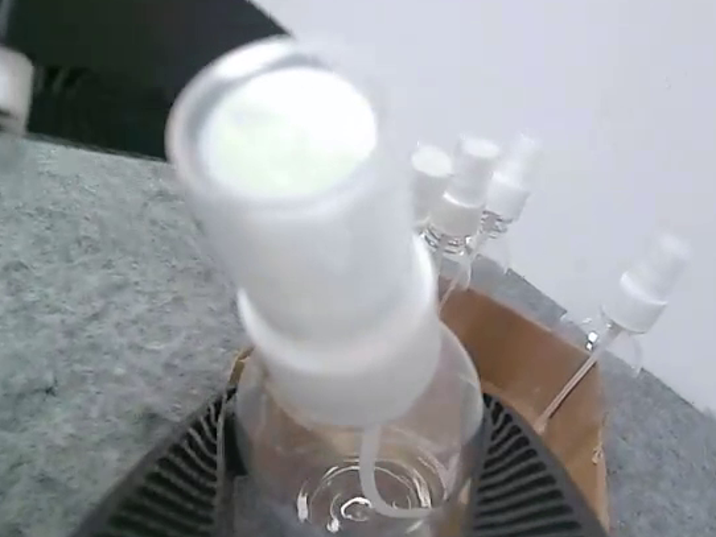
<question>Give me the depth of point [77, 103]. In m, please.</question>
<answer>About 0.10 m from the camera.</answer>
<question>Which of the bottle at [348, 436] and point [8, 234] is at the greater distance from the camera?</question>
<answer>Point [8, 234], I'd say.</answer>
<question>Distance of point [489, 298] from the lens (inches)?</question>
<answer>Looks like 13 in.</answer>
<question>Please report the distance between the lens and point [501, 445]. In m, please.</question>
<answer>Around 0.11 m.</answer>
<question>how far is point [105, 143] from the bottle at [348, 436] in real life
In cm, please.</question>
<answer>Around 7 cm, point to point.</answer>
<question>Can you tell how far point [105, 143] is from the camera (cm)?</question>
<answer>Approximately 11 cm.</answer>
